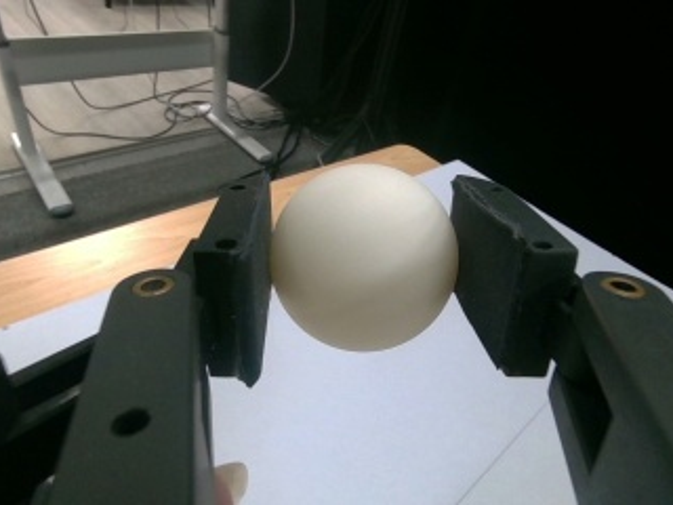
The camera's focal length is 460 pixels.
Q: distance between the white ball at pixel [364, 255] and the surface at [255, 411]?
~27 cm
Judge whether the surface at [255, 411] lies more than 20 cm away from the camera.
yes
Tell me the distance from the camera to the surface at [308, 95].
~195 cm
Let me know the depth of the white ball at pixel [364, 255].
~10 cm
What distance is the surface at [131, 36] from the camera at?
~162 cm
how far the surface at [104, 36] from the surface at [108, 203]
~58 cm
